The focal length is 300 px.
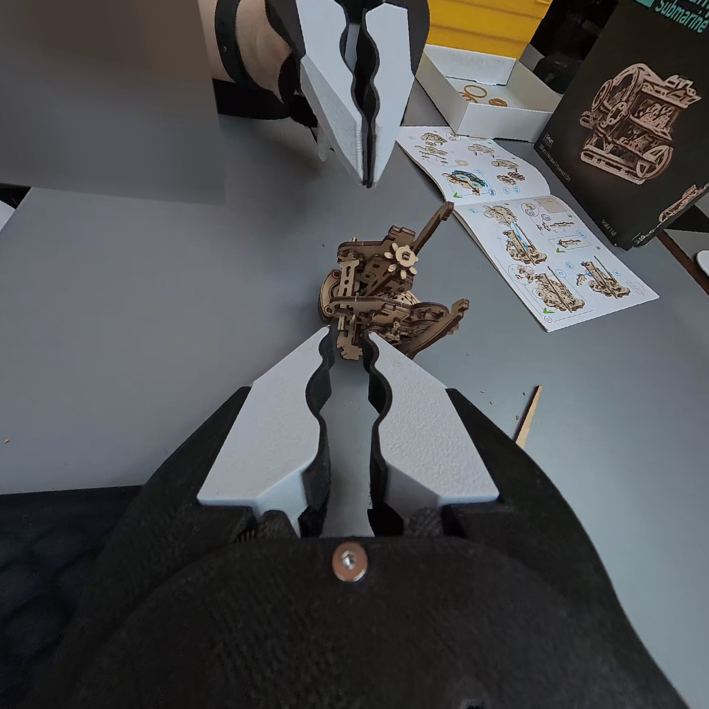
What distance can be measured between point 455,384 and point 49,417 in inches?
8.66

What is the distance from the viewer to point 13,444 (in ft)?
0.451

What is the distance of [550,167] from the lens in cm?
36.7

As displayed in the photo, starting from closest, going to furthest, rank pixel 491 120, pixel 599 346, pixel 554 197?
1. pixel 599 346
2. pixel 554 197
3. pixel 491 120

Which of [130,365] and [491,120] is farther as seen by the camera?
[491,120]

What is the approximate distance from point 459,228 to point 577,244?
0.398 feet

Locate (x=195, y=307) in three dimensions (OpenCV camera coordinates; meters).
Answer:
(-0.102, -0.030, 0.190)

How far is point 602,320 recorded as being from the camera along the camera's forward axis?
24.3 centimetres

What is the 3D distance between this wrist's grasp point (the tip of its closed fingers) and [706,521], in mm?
232

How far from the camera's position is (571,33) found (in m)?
2.052

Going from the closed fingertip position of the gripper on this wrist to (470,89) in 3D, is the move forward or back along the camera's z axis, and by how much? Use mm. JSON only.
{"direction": "forward", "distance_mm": 305}

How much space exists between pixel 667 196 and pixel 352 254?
30.2 cm

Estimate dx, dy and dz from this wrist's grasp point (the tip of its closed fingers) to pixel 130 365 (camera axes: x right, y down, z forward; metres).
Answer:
(-0.123, 0.019, 0.012)

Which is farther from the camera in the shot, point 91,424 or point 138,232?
point 138,232

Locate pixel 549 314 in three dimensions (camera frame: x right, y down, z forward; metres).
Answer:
(0.155, -0.032, 0.236)

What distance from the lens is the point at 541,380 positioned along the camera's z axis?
204mm

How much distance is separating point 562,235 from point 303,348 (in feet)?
1.023

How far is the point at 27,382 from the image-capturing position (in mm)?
152

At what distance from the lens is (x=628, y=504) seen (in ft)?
0.556

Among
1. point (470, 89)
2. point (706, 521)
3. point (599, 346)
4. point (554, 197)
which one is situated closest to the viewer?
point (706, 521)

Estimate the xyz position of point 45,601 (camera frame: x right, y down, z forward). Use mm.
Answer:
(-105, 84, 101)

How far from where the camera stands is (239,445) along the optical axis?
76 millimetres

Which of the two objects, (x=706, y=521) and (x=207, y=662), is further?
(x=706, y=521)

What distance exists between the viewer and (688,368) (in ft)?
0.757

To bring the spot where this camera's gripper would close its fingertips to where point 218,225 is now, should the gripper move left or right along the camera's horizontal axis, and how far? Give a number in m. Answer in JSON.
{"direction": "left", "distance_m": 0.104}

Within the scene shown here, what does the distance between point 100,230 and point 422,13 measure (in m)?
0.244

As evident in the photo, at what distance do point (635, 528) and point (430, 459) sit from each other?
0.583 feet
